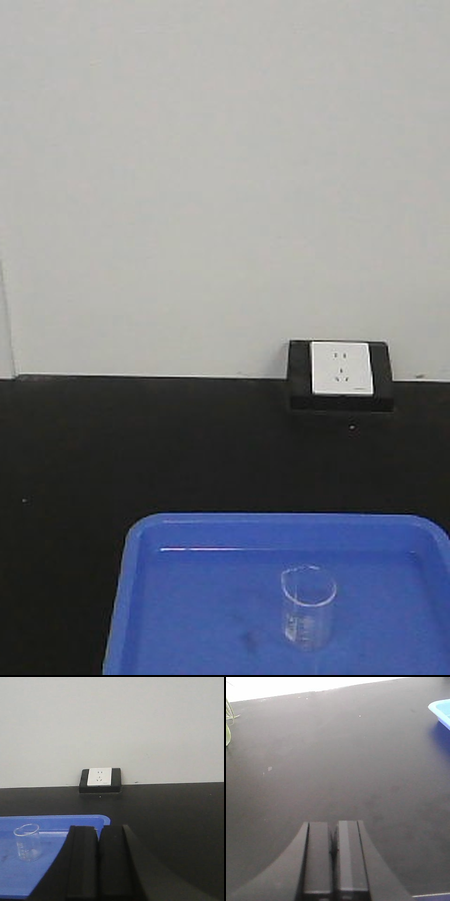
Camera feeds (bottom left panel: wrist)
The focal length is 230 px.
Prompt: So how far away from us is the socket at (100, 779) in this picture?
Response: 82.4 cm.

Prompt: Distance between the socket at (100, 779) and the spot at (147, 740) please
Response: 21.7 cm.

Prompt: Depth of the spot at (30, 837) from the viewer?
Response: 42.9 cm.

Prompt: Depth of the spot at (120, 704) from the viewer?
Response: 80.1 cm.

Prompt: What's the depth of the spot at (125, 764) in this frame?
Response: 86.7 cm.

